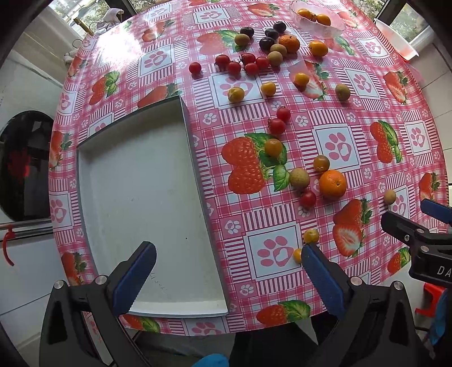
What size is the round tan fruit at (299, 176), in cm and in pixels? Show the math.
True span ≈ 2.6 cm
Opposite edges: (299, 167), (299, 189)
Apparent span = 189 - 167 = 22 px
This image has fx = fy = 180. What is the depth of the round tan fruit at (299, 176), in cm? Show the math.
Depth = focal length × true span / apparent span = 180 × 2.6 / 22 = 21.3 cm
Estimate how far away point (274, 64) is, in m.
0.214
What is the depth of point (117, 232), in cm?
23.1
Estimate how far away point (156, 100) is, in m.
0.236
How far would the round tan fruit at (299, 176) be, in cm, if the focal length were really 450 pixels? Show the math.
Depth = focal length × true span / apparent span = 450 × 2.6 / 22 = 53.2 cm
